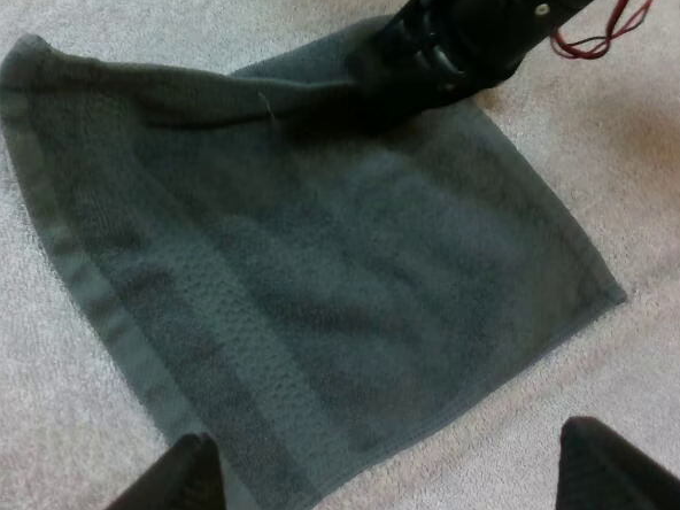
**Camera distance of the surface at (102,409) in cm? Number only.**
30.1

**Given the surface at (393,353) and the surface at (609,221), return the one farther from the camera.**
surface at (609,221)

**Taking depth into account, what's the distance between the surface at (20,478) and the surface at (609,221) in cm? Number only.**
35.1

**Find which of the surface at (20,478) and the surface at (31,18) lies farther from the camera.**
surface at (31,18)

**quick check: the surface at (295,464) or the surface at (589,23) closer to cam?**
surface at (295,464)

